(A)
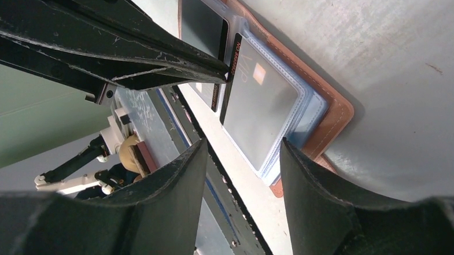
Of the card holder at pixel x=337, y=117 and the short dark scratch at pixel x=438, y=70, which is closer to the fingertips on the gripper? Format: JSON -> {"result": "card holder"}
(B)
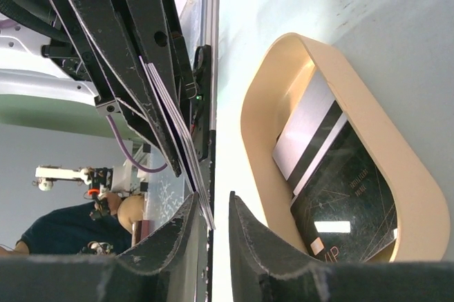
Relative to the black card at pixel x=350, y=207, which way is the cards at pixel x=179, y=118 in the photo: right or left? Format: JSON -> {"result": "left"}
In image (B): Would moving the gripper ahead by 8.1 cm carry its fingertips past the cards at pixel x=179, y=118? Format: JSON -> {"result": true}
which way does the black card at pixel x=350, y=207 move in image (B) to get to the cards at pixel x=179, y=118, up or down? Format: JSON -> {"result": "up"}
